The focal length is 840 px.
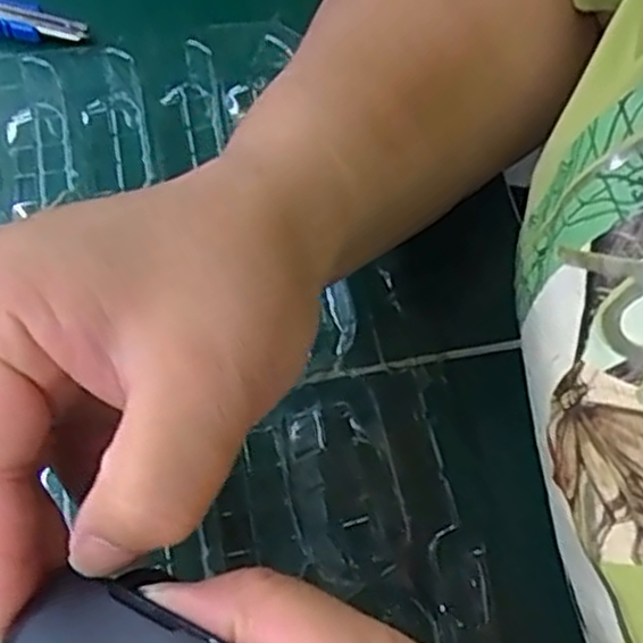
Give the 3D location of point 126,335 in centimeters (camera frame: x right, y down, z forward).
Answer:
(-4.2, 0.3, 18.0)

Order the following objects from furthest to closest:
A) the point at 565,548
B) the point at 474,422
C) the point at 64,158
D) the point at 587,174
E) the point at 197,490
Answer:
the point at 64,158
the point at 474,422
the point at 565,548
the point at 587,174
the point at 197,490

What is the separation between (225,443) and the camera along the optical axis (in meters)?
0.181

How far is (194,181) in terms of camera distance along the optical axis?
0.214 meters

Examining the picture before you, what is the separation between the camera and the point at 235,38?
0.356 metres

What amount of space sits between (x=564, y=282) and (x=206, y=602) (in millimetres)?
129

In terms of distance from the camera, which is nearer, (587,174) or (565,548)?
(587,174)

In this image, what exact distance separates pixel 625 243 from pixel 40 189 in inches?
9.11

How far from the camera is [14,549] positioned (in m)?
0.190

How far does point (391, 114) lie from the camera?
25.0cm

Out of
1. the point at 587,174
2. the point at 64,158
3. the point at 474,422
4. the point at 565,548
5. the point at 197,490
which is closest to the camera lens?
the point at 197,490

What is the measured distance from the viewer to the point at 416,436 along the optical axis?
1.014 feet

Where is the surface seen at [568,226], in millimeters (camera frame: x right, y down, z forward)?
(66, -25, 230)

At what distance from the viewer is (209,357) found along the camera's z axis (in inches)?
7.09

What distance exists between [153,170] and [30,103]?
0.206ft

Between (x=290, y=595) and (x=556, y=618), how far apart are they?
0.162 metres

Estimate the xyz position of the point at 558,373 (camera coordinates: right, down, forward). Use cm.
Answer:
(6.6, 1.5, 23.7)

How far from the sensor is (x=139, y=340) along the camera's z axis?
0.179 metres

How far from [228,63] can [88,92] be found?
0.062 meters

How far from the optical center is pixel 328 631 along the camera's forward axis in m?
0.172

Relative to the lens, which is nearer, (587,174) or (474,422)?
(587,174)

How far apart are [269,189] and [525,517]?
0.559 feet
